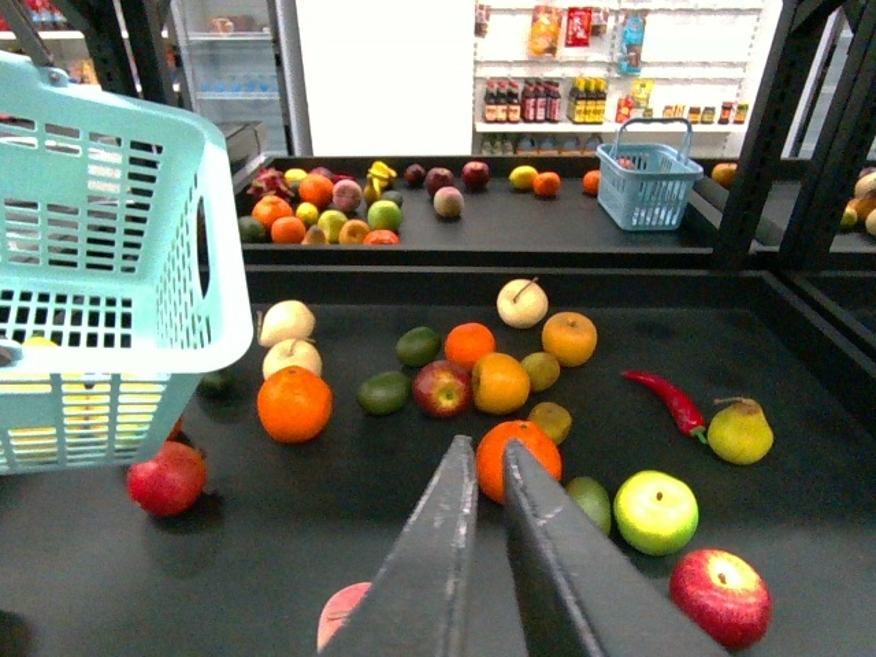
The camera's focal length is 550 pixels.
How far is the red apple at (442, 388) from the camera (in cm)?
74.0
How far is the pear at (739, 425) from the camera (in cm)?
69.0
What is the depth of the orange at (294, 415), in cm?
70.9
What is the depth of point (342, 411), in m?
0.772
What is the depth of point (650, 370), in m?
0.852
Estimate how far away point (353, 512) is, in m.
0.620
